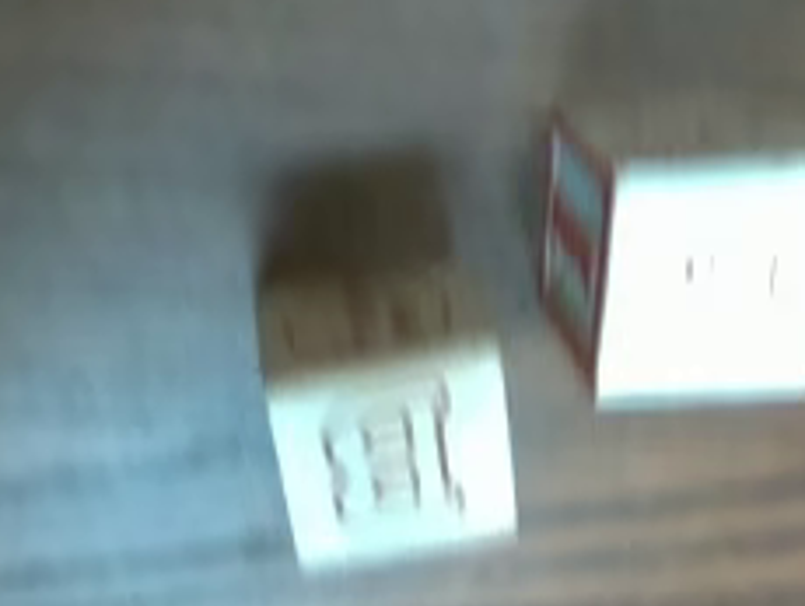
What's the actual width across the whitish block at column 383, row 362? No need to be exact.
3 cm
